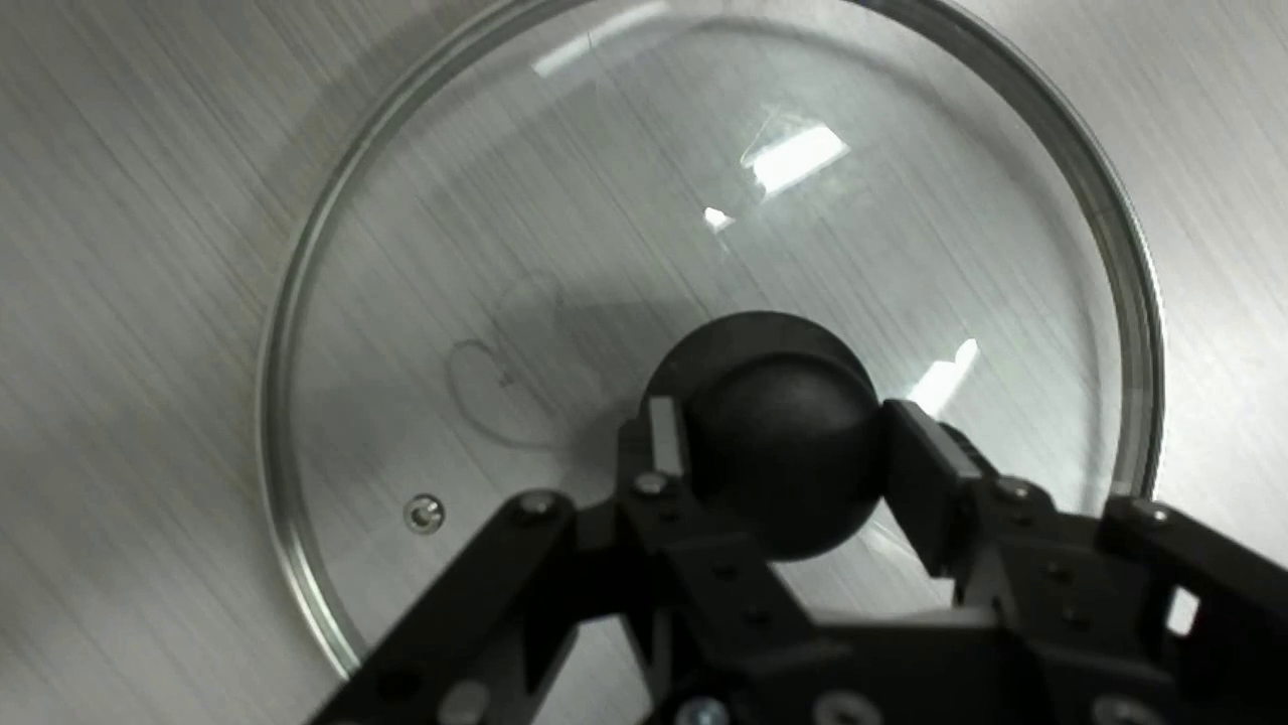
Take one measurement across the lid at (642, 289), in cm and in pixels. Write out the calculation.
Real size: about 25.1 cm
Endpoints: (262, 371), (1120, 188)
Size in pixels = sqrt((1120 - 262)^2 + (371 - 188)^2) = 877 px
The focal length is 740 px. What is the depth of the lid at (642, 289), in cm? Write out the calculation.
Depth = focal length * real size / size in pixels = 740 * 25.1 / 877 = 21.2 cm
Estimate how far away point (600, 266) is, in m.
0.220
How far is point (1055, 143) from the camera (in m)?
0.219
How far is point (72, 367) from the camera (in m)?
0.211
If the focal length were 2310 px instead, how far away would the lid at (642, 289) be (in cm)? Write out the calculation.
Depth = focal length * real size / size in pixels = 2310 * 25.1 / 877 = 66.1 cm
